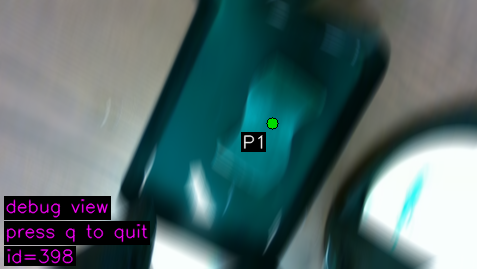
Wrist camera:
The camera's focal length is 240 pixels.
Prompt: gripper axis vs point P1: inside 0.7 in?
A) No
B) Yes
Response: A

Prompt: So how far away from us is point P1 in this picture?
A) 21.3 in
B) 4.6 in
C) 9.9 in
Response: C

